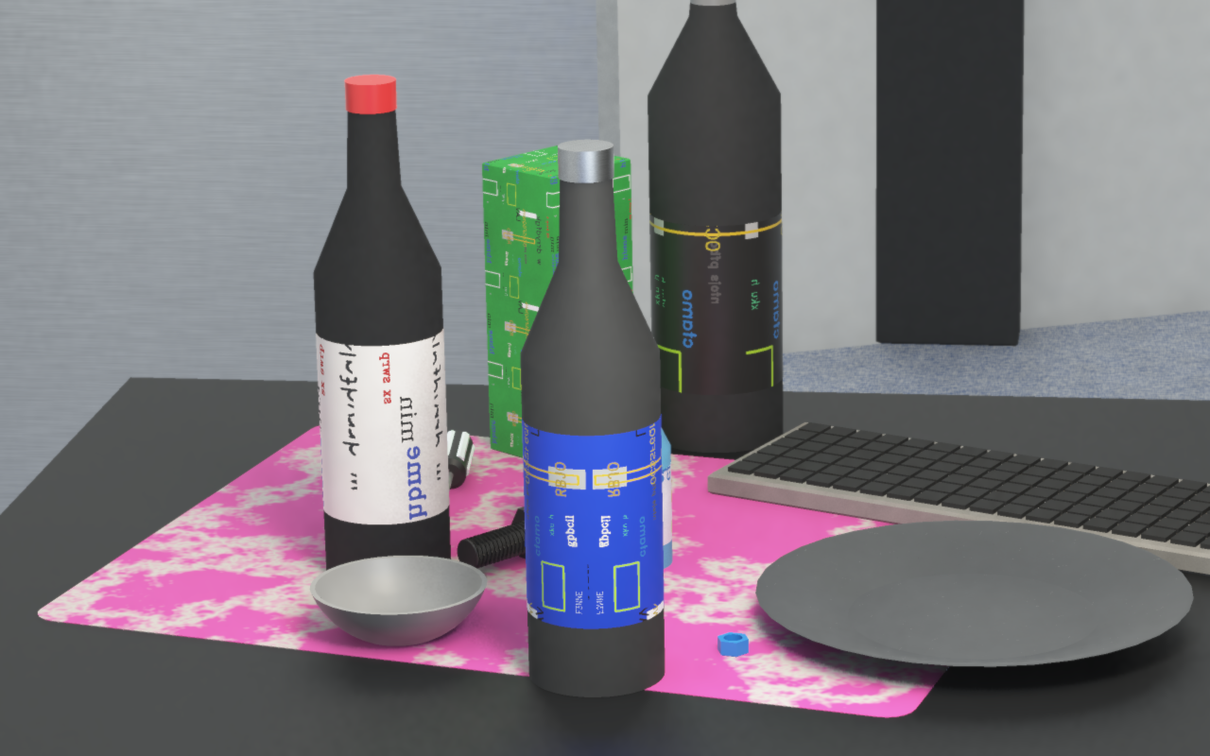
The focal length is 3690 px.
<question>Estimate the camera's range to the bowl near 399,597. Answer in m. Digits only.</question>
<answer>2.16</answer>
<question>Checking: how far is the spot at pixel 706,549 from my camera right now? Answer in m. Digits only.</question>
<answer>2.26</answer>
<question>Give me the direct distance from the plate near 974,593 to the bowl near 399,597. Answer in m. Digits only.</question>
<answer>0.34</answer>
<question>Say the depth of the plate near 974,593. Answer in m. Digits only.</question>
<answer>2.16</answer>
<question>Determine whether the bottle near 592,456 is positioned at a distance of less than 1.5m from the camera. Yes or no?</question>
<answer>No.</answer>
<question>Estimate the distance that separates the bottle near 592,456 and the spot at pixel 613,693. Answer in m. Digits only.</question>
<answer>0.14</answer>
